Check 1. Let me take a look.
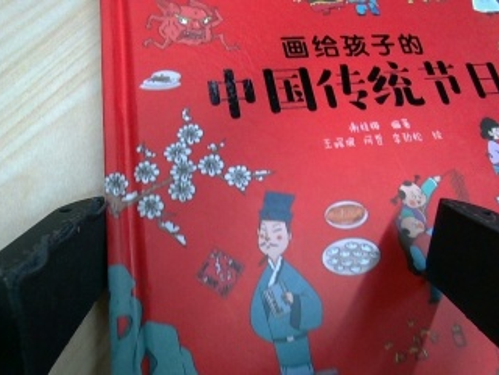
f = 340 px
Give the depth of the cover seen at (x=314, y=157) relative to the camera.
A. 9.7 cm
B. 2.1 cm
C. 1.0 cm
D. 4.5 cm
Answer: A
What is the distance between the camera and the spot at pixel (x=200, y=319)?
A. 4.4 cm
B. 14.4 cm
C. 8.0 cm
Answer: C
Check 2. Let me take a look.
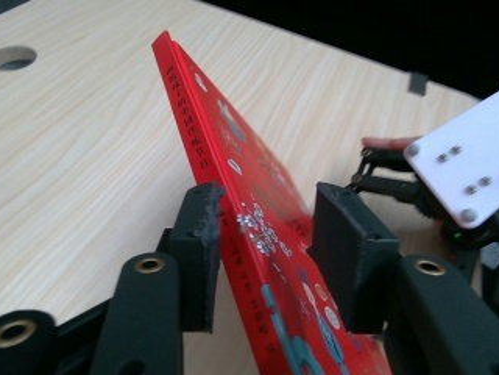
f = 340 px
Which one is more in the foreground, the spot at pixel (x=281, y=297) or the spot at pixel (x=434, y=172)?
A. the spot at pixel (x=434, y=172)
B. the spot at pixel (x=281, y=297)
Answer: B
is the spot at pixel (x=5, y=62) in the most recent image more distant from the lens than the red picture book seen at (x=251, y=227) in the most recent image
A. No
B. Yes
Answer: B
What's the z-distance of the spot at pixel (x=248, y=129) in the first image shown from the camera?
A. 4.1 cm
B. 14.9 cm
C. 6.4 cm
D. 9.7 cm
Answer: D
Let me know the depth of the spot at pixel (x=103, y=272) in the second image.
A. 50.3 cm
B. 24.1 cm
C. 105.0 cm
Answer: B
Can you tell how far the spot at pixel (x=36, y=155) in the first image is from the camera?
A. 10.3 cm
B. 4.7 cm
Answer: A
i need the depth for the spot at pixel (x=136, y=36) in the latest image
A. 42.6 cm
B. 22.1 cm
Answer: A
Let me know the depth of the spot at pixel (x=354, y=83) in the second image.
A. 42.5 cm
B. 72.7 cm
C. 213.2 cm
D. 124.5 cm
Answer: A
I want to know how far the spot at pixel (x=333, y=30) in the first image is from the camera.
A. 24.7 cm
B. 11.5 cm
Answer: B
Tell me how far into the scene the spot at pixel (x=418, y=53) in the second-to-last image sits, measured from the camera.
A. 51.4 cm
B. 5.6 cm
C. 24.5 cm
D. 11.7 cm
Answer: D
